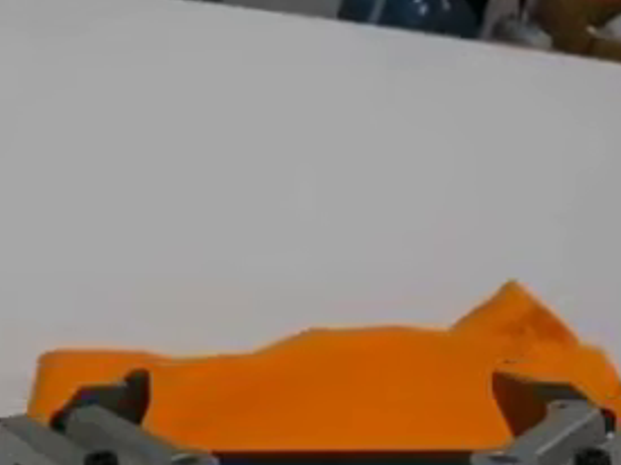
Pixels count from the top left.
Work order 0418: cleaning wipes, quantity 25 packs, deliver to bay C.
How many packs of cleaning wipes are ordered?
The work order lists 25 packs of cleaning wipes.

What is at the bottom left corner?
It is a grey and black gripper finger.

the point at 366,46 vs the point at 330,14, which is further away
The point at 330,14

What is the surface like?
It is a plain, smooth, white or light grey flat surface.

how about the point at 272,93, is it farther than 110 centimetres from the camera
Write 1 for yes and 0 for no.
0

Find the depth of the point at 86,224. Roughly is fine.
37 centimetres

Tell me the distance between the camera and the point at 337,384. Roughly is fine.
33 centimetres

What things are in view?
A piece of orange fabric, two gripper fingers, a pale flat surface, and some partly visible dark blue and brown things at the top edge.

